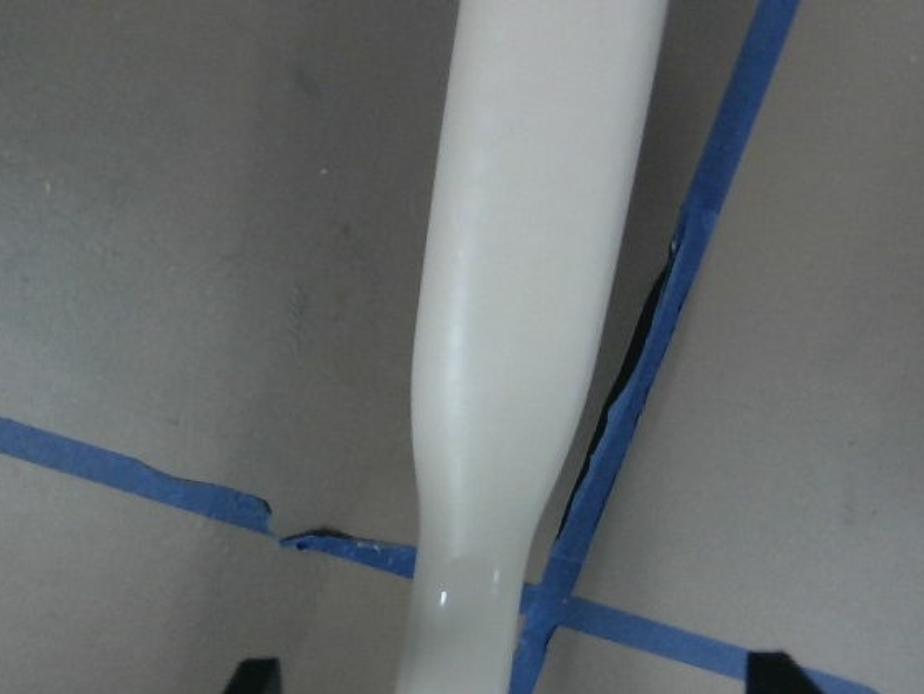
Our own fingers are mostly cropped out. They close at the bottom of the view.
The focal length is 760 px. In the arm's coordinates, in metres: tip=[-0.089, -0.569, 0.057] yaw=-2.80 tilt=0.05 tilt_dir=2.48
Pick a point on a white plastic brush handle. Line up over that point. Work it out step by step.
White plastic brush handle: at (550, 75)
Where the gripper would land: (511, 677)
Offset right in the image: about 0.008 m
Offset up in the image: about 0.121 m
Image right, in the arm's axes = (cos(yaw), sin(yaw)) = (cos(-2.80), sin(-2.80)) = (-0.942, -0.335)
Image up, in the arm's axes = (-sin(yaw), cos(yaw)) = (0.335, -0.942)
Move = offset right * image right + offset up * image up = 0.008 * (-0.942, -0.335) + 0.121 * (0.335, -0.942) = (0.033, -0.117) m
New position = tip + move = (-0.089, -0.569) + (0.033, -0.117) = (-0.056, -0.686) m
Length of the move = sqrt(0.033^2 + (-0.117)^2) = 0.122 m
Lined up before moving (within 0.02 m)? 0.122 >= 0.02, so no
